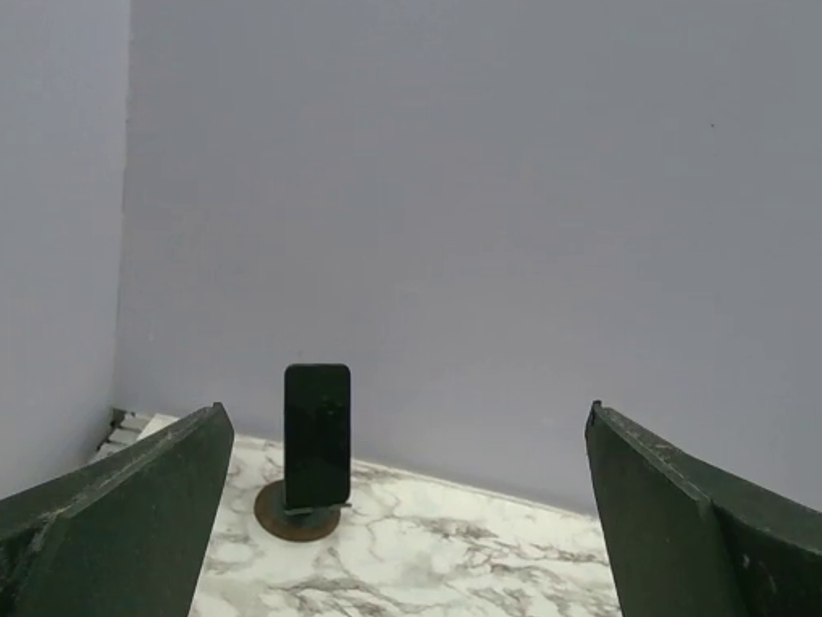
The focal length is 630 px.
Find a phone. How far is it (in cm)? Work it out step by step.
Position in the image: (317, 422)
Edges: (317, 364), (317, 507)
Size in the image = 507 - 364 = 143 px
Physical size ~ 14.7 cm
Distance = focal length * physical size / size in the image = 630 * 14.7 / 143 = 64.8 cm
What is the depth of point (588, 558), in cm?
76.0
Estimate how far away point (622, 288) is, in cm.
71.2
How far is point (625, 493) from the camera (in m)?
0.121
